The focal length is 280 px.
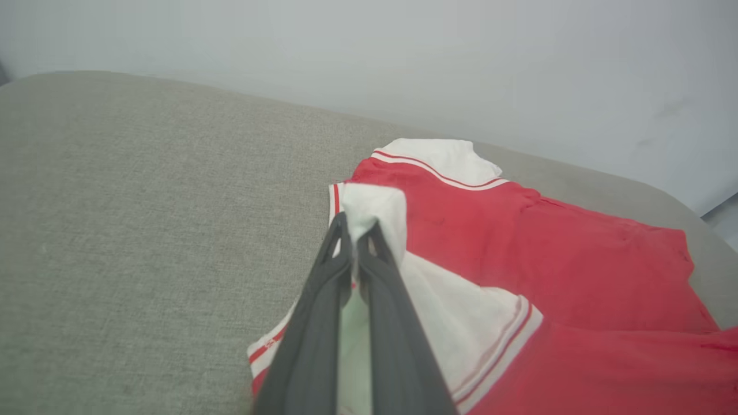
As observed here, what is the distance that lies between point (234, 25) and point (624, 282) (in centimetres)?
64.7

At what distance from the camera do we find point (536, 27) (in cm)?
49.1

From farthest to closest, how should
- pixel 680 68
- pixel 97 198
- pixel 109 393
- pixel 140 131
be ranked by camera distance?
pixel 680 68 > pixel 140 131 > pixel 97 198 > pixel 109 393

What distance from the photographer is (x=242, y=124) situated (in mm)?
315

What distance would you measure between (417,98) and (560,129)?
0.349 metres

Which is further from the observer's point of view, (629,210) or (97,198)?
(629,210)

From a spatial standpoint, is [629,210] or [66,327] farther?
[629,210]

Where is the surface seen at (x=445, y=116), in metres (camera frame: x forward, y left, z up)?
(0.606, -0.165, 0.171)

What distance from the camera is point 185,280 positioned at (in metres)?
0.177

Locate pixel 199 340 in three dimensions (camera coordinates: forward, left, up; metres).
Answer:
(0.156, 0.096, -0.082)

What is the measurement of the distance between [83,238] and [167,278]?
2.66 inches

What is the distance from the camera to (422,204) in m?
0.278

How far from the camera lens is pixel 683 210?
18.25 inches

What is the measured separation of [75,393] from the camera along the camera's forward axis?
127mm

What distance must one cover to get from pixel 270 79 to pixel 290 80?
0.122 feet

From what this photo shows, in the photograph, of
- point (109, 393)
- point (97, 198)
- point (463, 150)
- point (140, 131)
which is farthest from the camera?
point (463, 150)

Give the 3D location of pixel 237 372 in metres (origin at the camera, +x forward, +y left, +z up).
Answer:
(0.152, 0.072, -0.097)

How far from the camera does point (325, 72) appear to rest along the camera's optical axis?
534 mm

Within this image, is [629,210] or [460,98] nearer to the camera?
[629,210]

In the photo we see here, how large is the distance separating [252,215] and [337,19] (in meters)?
0.403

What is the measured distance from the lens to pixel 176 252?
189 millimetres

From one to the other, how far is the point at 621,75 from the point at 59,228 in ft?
2.807

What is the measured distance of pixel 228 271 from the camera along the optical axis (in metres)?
0.188
